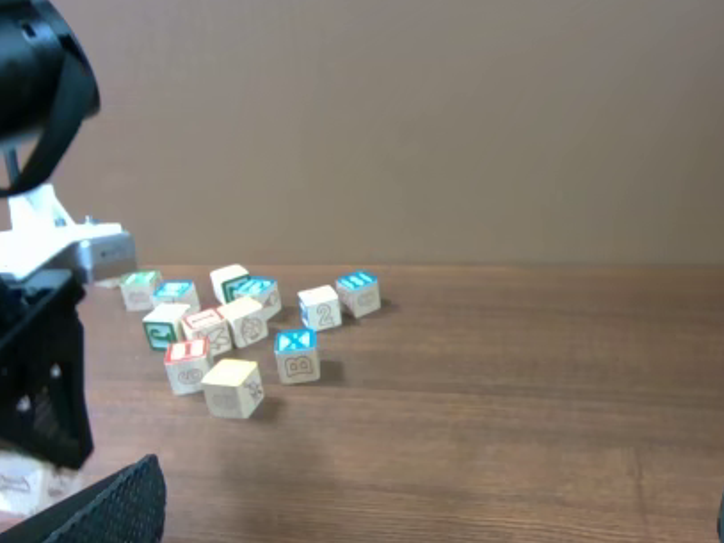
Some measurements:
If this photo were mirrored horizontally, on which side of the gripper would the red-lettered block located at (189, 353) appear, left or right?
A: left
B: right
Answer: B
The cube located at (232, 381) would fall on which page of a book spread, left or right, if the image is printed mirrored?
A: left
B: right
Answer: B
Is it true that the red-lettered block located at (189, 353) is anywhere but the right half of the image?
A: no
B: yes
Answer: B
